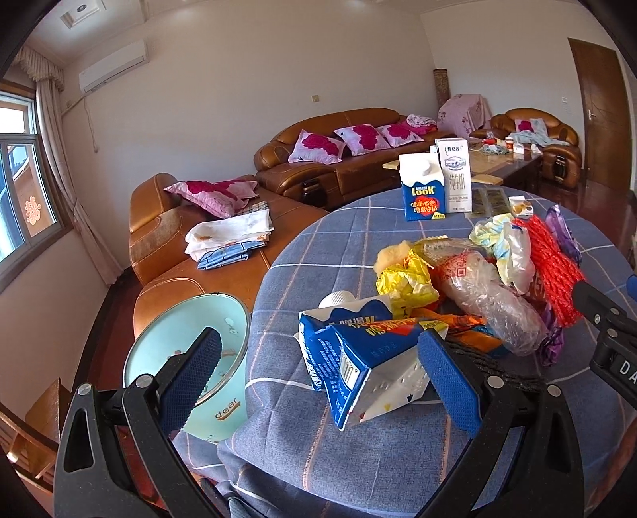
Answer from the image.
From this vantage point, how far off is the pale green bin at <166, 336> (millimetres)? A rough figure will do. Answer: The pale green bin at <166, 336> has a depth from the camera of 348 millimetres.
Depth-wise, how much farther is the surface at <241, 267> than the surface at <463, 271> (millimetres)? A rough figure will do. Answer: The range offset of the surface at <241, 267> beyond the surface at <463, 271> is 702 millimetres.
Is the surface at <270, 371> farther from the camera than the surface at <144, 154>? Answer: No.
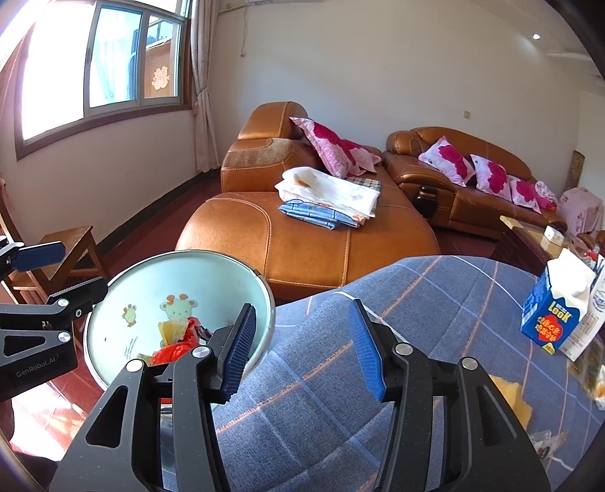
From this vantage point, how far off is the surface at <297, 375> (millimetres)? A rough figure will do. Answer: The surface at <297, 375> has a depth from the camera of 148 millimetres.
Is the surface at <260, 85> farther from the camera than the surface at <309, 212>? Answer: Yes.
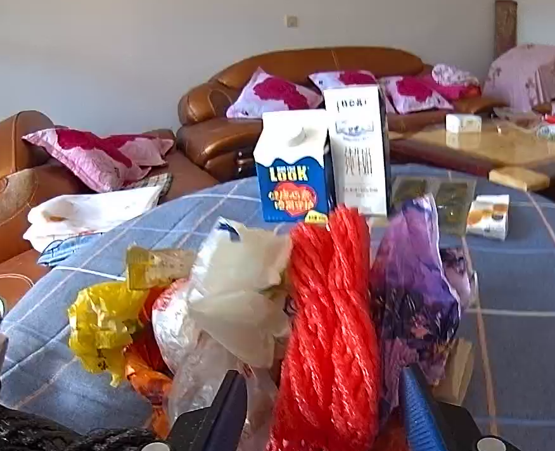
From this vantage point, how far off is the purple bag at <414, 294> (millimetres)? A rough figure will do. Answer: The purple bag at <414, 294> has a depth from the camera of 146 millimetres.
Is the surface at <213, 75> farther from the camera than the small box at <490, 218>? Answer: Yes.
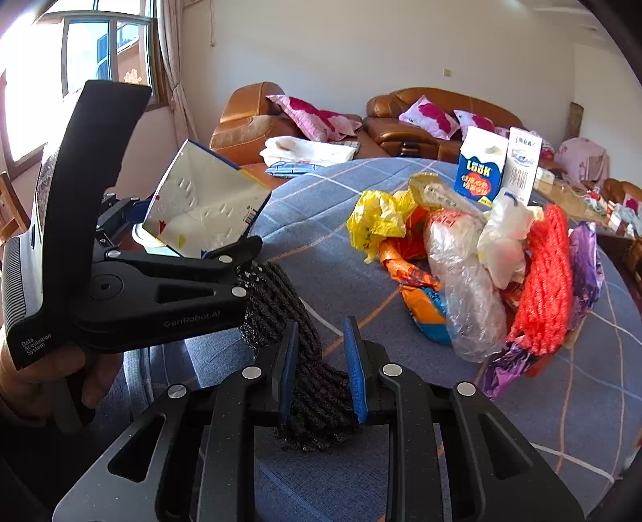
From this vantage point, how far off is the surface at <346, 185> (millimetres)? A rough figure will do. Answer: The surface at <346, 185> has a depth from the camera of 335 millimetres.
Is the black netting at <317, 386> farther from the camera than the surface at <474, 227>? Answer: No.
